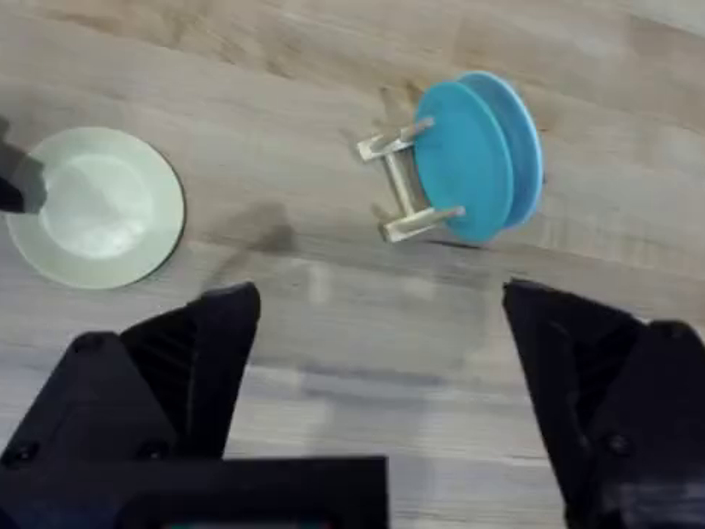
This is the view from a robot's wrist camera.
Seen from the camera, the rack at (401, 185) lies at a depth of 42.8 cm.
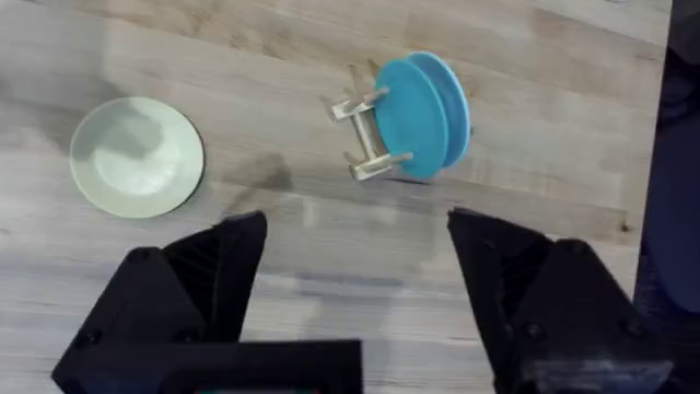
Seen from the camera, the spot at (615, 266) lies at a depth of 52.4 cm.
